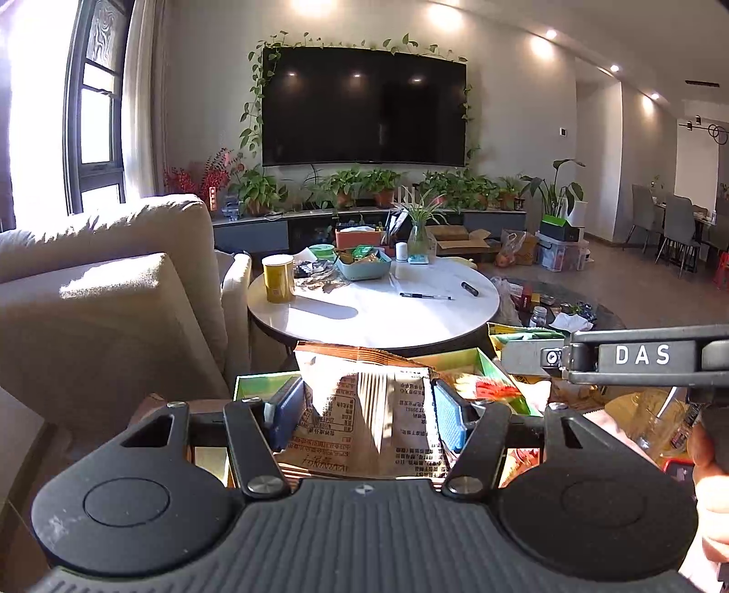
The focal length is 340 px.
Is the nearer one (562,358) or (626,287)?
(562,358)

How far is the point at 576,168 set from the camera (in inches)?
107.83

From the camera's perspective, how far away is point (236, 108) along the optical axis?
2.010 meters

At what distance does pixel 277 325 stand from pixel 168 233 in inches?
15.82

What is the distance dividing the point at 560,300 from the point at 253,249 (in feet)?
6.202

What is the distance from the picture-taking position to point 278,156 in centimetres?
224.7

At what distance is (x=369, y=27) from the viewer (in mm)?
1975

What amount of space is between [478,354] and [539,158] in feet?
10.513

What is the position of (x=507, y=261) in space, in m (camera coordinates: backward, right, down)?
(-2.506, 1.125, -0.343)

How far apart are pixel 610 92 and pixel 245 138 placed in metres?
4.172

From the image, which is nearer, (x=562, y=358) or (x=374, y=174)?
(x=562, y=358)

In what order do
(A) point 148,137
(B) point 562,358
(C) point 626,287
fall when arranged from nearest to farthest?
(B) point 562,358 < (A) point 148,137 < (C) point 626,287

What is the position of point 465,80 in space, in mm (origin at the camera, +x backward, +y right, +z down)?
(-2301, 838, -1862)

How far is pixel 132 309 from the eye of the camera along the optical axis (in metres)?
0.366

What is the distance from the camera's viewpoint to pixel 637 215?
317.0cm

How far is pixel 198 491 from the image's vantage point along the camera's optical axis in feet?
0.178

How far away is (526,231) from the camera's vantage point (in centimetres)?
258.6
